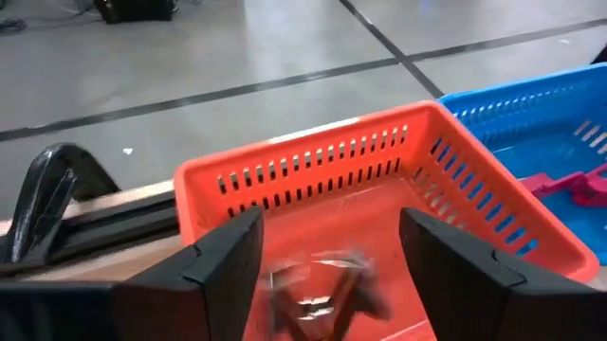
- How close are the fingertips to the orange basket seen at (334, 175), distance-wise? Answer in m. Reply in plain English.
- About 0.080 metres from the orange basket.
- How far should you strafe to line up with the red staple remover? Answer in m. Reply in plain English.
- I'd say 0.173 metres to the right.
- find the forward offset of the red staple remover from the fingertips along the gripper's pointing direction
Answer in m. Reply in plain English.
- I'd say 0.088 metres.
